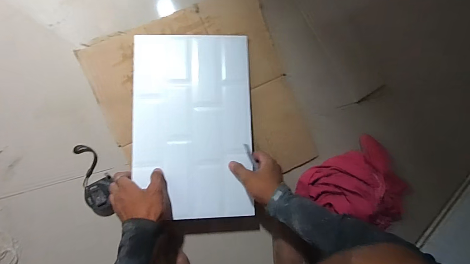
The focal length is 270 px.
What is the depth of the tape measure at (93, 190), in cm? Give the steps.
Endpoints: (86, 145), (103, 216)
Real span ≈ 16.3 cm
Span in pixels = √((103 − 86)² + (216 − 145)²) = 73 px
Distance = focal length × real span ÷ span in pixels = 270 × 16.3 ÷ 73 = 60.3 cm
